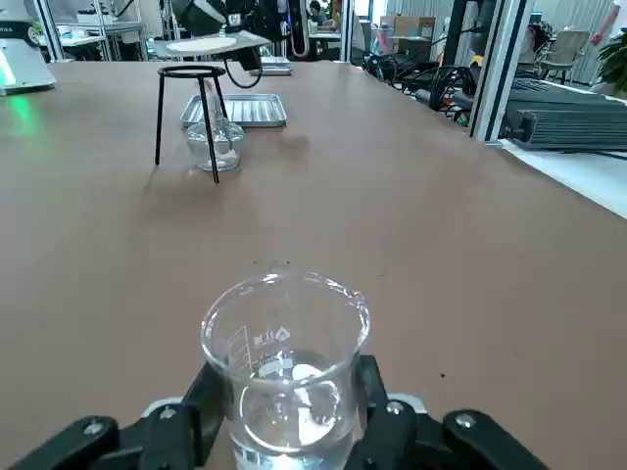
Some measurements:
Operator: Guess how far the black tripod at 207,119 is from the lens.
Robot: 0.454 m.
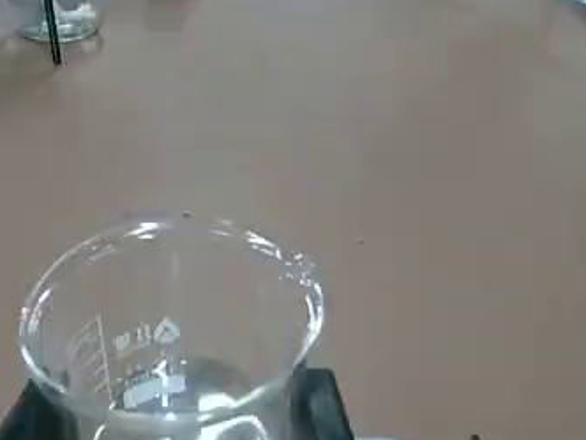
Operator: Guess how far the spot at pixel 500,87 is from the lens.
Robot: 0.474 m.
